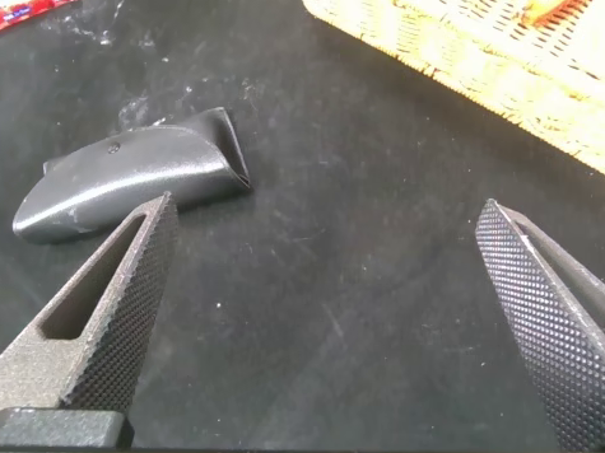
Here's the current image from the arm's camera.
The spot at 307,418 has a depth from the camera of 269mm.
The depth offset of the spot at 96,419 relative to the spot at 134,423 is -225mm.
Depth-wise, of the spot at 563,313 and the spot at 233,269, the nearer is the spot at 563,313.
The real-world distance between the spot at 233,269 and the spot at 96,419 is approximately 237mm.
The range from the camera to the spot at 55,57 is 371mm.
